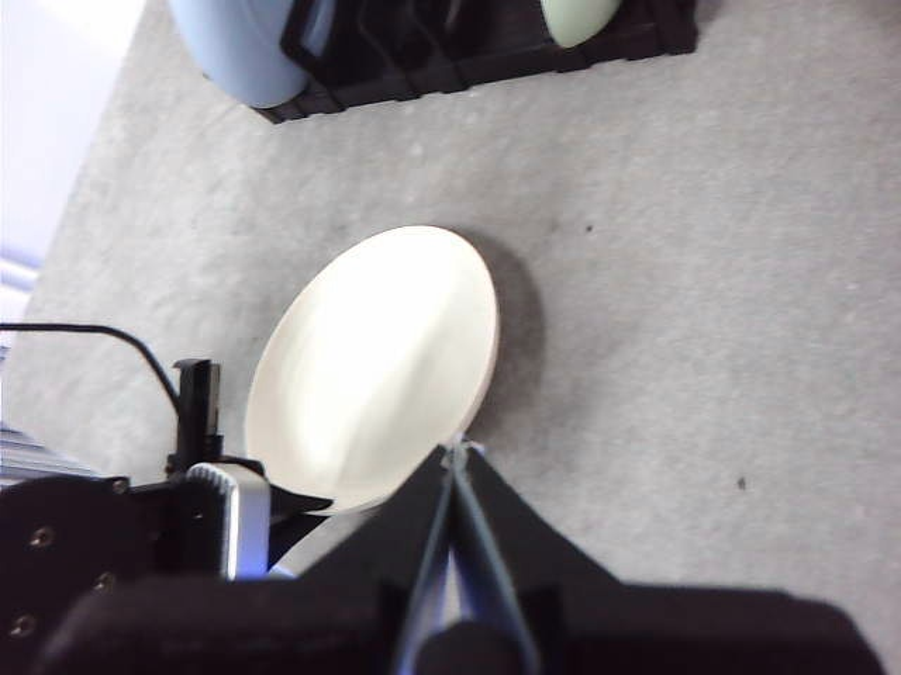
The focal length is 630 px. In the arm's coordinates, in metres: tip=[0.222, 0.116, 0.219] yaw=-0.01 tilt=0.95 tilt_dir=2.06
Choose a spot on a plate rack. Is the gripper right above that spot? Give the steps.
Plate rack: at (465, 63)
Spot straight below the gripper: (711, 552)
Error right in the image ≈ -0.109 m
Error up in the image ≈ 0.333 m
Image right, in the arm's axes = (cos(yaw), sin(yaw)) = (cos(-0.01), sin(-0.01)) = (1.000, -0.010)
Image up, in the arm's axes = (-sin(yaw), cos(yaw)) = (0.010, 1.000)
Move = error right × image right + error up × image up = -0.109 × (1.000, -0.010) + 0.333 × (0.010, 1.000) = (-0.106, 0.334) m
Target = tip + move = (0.222, 0.116) + (-0.106, 0.334) = (0.116, 0.450) m
Distance to move = √((-0.106)² + 0.334²) = 0.350 m
Lined up (within 0.02 m)? 0.350 ≥ 0.02, so no
